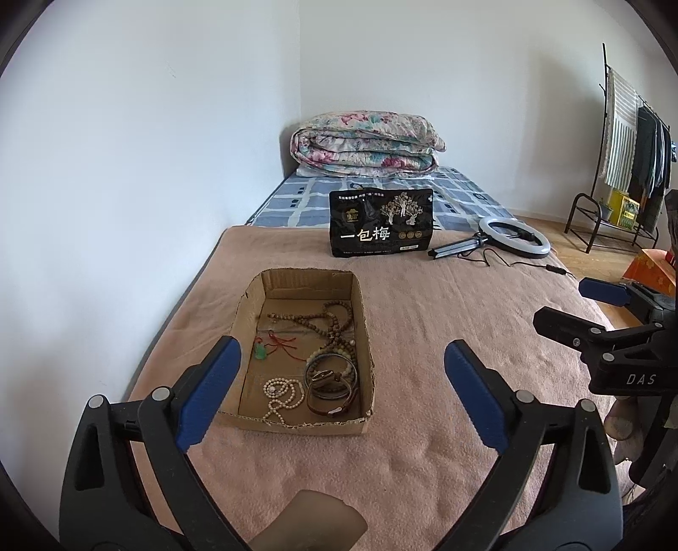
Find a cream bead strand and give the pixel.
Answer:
[281,393]

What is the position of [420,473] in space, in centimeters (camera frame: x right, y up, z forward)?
(9.1, -23.3, 21.7)

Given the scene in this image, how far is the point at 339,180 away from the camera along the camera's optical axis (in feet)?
3.802

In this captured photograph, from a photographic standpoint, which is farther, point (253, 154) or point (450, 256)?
point (253, 154)

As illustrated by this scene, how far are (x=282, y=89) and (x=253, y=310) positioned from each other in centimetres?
112.5

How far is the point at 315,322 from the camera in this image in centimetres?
41.3

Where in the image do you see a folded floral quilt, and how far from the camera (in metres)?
[364,142], 1.129 metres

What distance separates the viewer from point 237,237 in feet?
2.102

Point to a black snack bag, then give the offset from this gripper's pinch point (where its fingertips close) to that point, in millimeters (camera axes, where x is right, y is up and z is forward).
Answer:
(382, 223), offset (94, 131, 438)

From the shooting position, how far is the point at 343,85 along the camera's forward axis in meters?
1.358

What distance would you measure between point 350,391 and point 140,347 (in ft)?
1.161

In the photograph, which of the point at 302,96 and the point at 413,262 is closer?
the point at 413,262

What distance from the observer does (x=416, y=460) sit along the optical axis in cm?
23.3

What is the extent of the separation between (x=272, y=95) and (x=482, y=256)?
101.0cm

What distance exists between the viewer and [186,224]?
1.581ft

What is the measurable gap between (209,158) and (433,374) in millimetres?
650

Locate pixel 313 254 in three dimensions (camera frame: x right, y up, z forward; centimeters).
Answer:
(-6.0, 3.0, 59.8)

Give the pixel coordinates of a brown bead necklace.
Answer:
(331, 322)

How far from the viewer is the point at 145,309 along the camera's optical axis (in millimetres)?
360

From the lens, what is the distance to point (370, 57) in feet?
4.069

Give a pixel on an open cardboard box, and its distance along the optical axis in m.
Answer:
(255, 297), 0.412 m

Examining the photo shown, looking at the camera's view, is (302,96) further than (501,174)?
No

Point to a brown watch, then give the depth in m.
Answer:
(332, 407), 0.291 m
